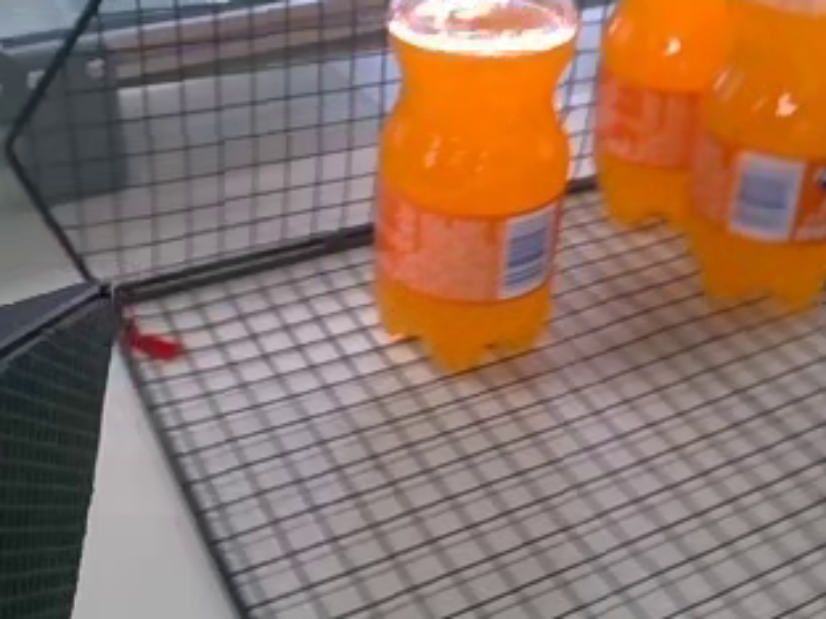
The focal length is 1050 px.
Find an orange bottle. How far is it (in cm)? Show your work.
Pixel: (475, 162)
Endpoints: (393, 113), (559, 123)
Apparent size = √((559 − 393)² + (123 − 113)²) = 166 px
True size ≈ 5.1 cm
Depth = focal length × true size ÷ apparent size = 1050 × 5.1 ÷ 166 = 32.3 cm
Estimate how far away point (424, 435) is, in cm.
33.6
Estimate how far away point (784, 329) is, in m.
0.383
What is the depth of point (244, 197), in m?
0.453
